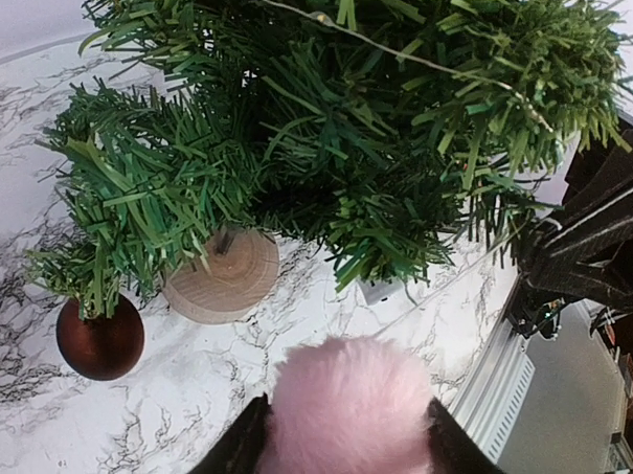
An arrow drawn on the photo from the pink fluffy pom-pom seen at <329, 429> to the brown bauble seen at <100, 347> points which way horizontally, left or right? left
If the brown bauble seen at <100, 347> were in the middle of the frame, which direction, left or right, would the camera turn to put the pink fluffy pom-pom seen at <329, 429> there instead? right
